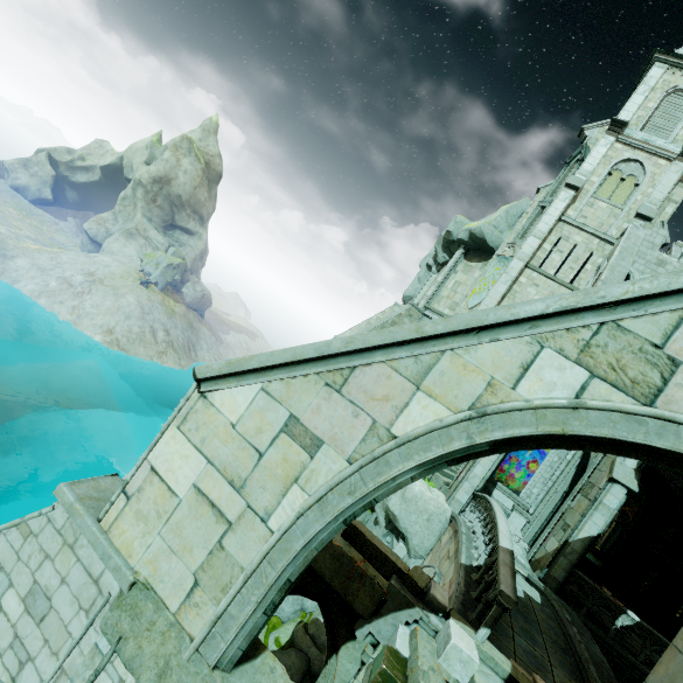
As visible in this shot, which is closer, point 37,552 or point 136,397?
point 37,552

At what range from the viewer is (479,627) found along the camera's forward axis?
25.3ft

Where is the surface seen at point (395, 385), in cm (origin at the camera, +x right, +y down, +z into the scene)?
(57, 47, 397)

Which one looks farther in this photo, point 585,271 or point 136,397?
point 136,397

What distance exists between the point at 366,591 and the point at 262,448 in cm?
506

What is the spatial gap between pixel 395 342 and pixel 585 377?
180cm

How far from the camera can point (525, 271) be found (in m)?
22.5

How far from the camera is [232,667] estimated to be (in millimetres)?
4112

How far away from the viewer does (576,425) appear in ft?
11.2

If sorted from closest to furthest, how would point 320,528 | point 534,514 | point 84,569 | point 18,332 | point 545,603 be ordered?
point 320,528 → point 84,569 → point 545,603 → point 534,514 → point 18,332

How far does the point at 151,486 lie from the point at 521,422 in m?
4.25

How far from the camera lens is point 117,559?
4.47 meters

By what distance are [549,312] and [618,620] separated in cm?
1675

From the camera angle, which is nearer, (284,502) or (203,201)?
(284,502)

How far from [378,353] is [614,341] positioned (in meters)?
2.22

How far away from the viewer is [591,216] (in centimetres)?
2195

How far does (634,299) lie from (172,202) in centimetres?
6579

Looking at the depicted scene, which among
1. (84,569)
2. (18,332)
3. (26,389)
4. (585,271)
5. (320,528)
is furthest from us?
(18,332)

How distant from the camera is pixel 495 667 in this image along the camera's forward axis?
683 cm

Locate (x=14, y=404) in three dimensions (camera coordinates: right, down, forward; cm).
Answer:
(-2738, 526, 3175)

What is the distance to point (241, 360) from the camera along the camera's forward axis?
4.41 meters

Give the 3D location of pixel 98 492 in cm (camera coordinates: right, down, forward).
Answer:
(-328, 203, 514)

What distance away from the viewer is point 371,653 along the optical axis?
7.27 metres
